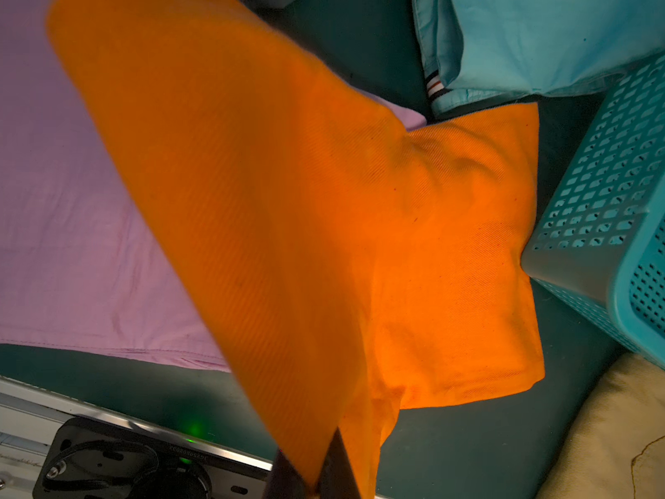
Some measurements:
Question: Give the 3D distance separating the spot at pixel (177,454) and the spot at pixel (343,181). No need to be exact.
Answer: 26 cm.

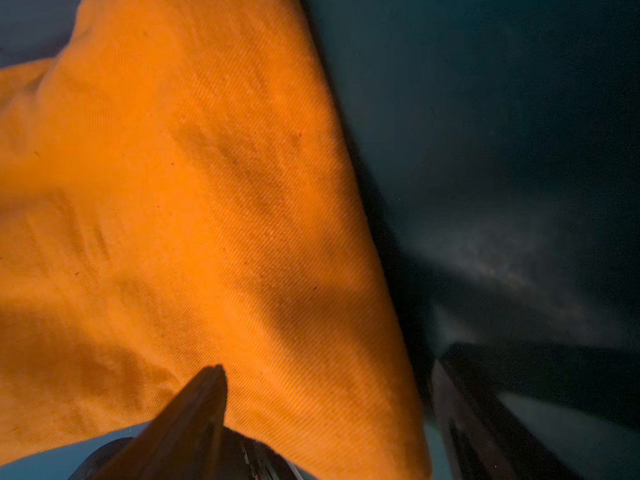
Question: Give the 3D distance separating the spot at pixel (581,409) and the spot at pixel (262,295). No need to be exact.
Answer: 8 cm.

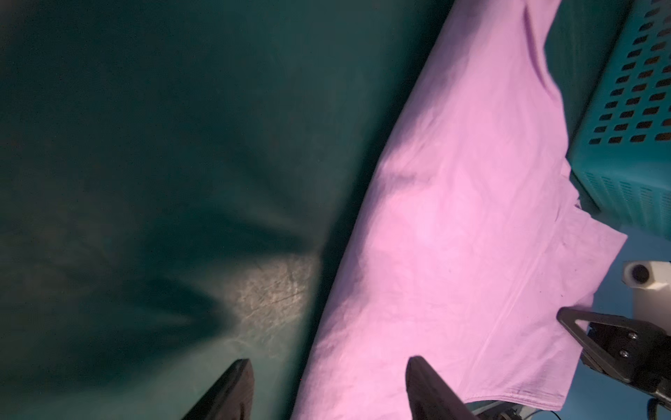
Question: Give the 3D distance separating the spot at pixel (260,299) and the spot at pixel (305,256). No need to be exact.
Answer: 3 cm.

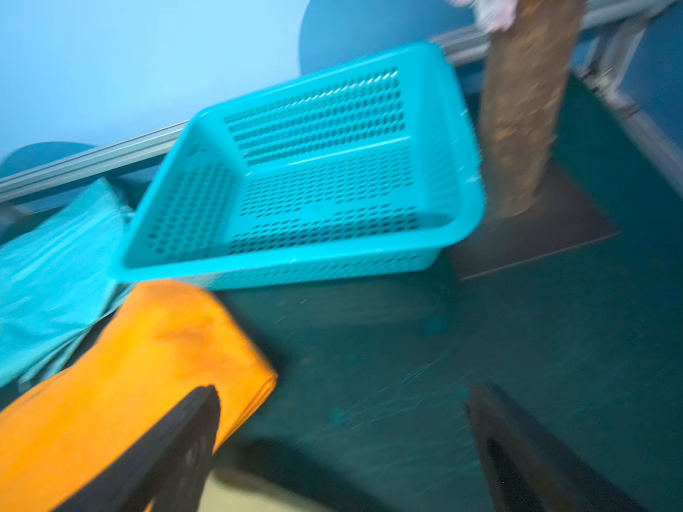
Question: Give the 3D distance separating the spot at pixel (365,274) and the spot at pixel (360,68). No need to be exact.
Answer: 23 cm.

